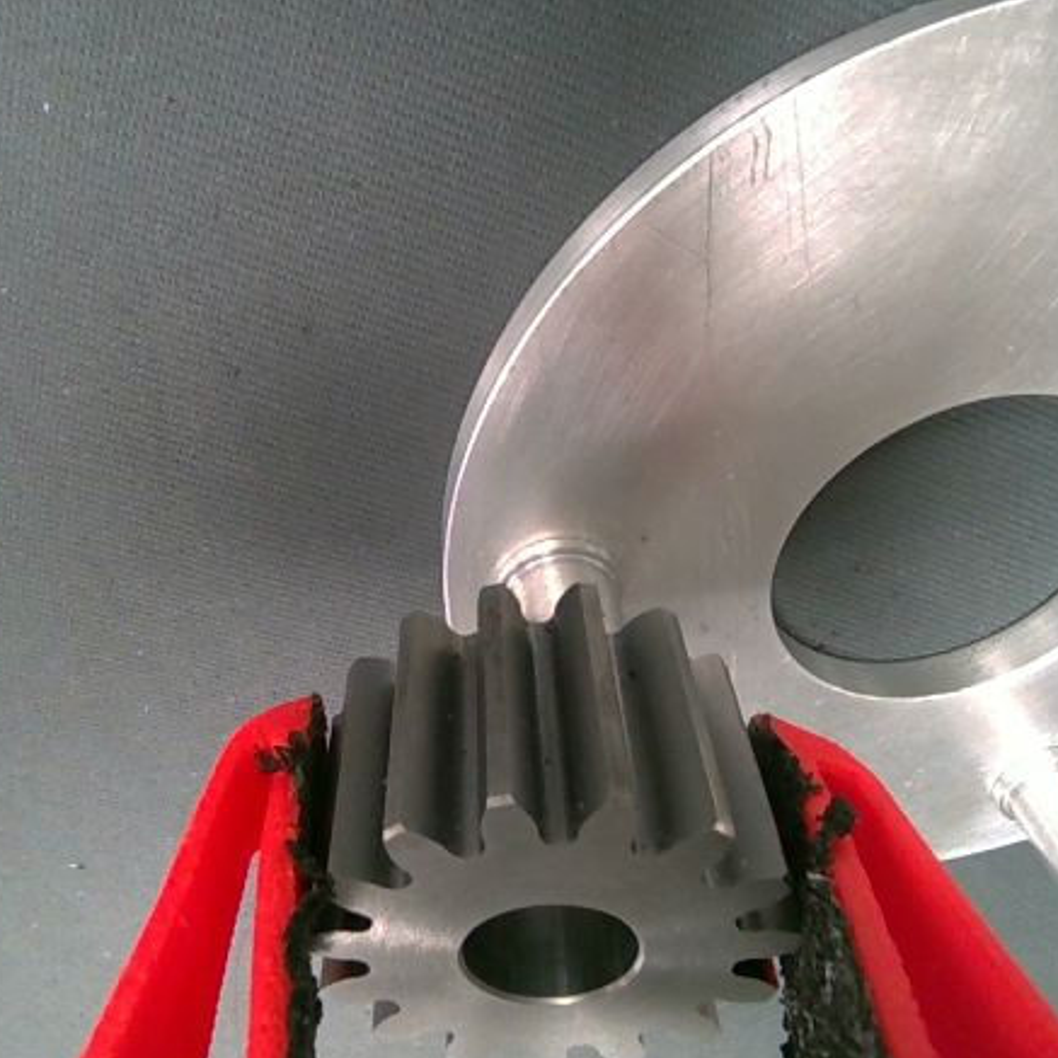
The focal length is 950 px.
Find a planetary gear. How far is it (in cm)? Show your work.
Pixel: (543, 853)
Endpoints: (336, 802), (778, 837)
Span in pixels = √((778 - 336)² + (837 - 802)²) = 443 px
True span ≈ 3.7 cm
Depth = focal length · true span / span in pixels = 950 · 3.7 / 443 = 7.9 cm
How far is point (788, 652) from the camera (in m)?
0.125
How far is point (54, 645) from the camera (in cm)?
12.9
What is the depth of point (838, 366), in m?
0.101
